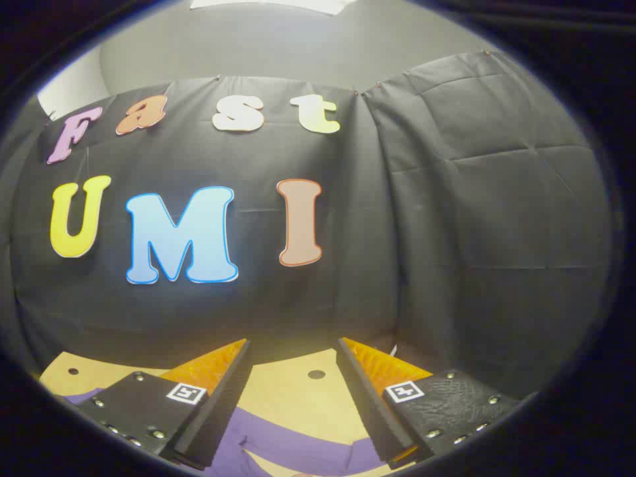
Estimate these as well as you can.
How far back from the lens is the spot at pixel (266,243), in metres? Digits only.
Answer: 0.649
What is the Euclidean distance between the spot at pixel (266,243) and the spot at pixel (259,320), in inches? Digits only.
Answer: 11.3
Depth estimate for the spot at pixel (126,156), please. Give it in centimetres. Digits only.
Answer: 43.2
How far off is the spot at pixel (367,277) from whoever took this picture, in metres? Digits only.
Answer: 0.766
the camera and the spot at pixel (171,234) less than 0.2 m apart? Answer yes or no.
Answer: No
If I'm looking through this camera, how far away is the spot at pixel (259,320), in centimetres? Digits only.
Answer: 62.5
